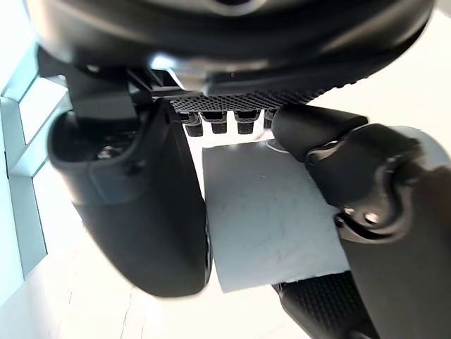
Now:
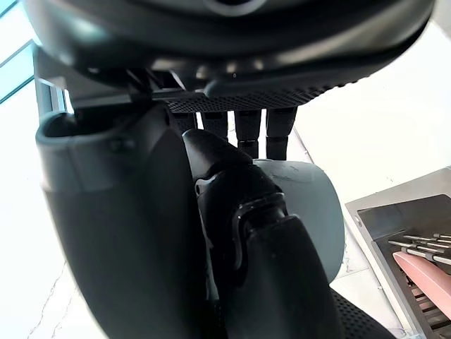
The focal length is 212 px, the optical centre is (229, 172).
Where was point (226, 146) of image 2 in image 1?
moved
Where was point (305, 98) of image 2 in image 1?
on the gripper
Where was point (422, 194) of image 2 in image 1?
out of view
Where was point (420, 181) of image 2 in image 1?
out of view
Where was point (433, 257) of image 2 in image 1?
out of view
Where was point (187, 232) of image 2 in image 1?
moved
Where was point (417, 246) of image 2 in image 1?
out of view
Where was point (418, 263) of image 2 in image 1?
out of view
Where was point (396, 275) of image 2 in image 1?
out of view
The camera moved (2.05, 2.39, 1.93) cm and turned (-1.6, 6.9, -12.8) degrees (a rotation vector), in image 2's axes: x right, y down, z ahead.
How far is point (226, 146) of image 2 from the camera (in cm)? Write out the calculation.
Match in image 1: it moved, so can't triangulate
Depth ≈ 7.6 cm
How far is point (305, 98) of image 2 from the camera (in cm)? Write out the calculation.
Match in image 1: it moves with the camera, so can't triangulate
Depth ≈ 7.4 cm
